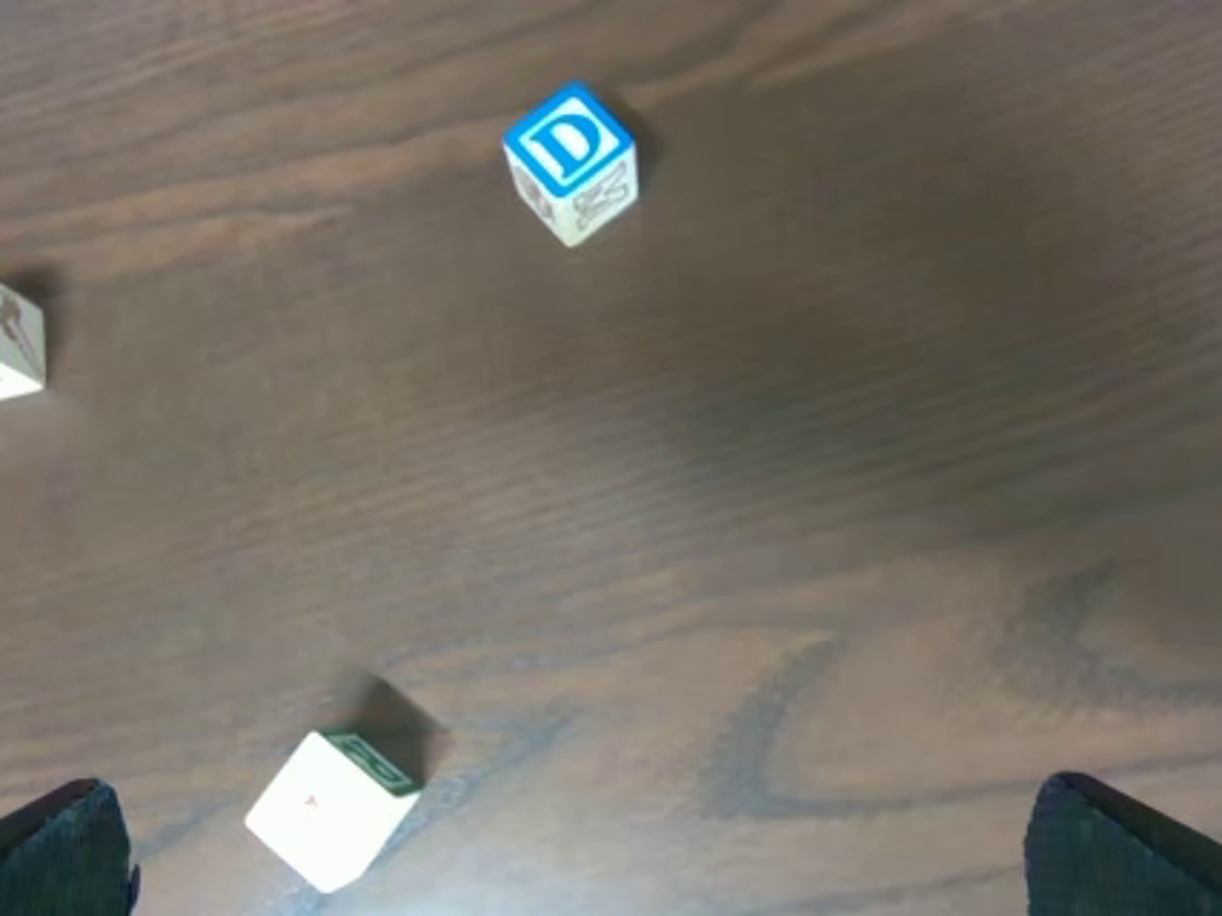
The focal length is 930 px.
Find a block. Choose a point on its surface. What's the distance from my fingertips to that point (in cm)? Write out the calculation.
Where the fingertips would meet: pixel (561, 853), depth ≈ 9.5 cm
Block: pixel (568, 144), depth ≈ 27.6 cm
Forward = object depth - fingertip depth = 27.6 - 9.5 = 18.1 cm
Right of the fingertips ≈ 0.1 cm
Down from the fingertips ≈ -14.4 cm
Distance = √(forward² + right² + down²) = √(18.1² + 0.1² + (-14.4)²) = 23.1 cm
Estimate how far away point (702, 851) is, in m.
0.259
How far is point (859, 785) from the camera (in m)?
0.258
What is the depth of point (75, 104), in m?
0.338
